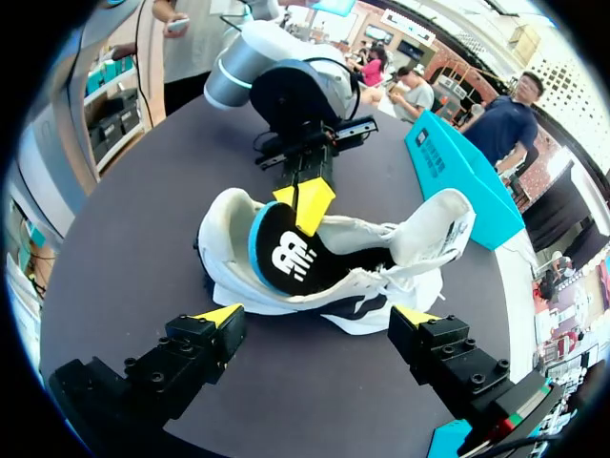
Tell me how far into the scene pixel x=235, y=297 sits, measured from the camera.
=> 17.8cm
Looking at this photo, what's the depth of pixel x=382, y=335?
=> 22.1cm
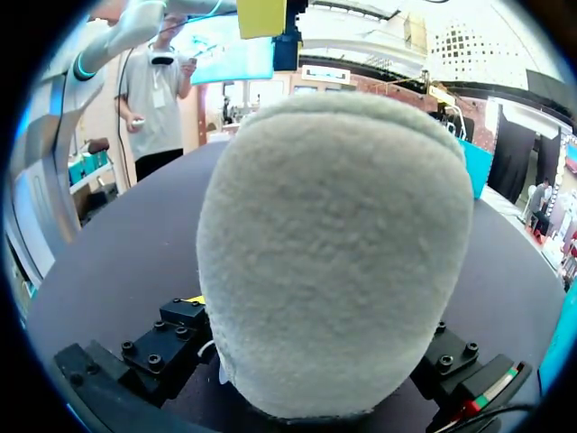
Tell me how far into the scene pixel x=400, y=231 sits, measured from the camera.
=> 3.5cm
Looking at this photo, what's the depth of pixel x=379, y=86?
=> 459.6cm
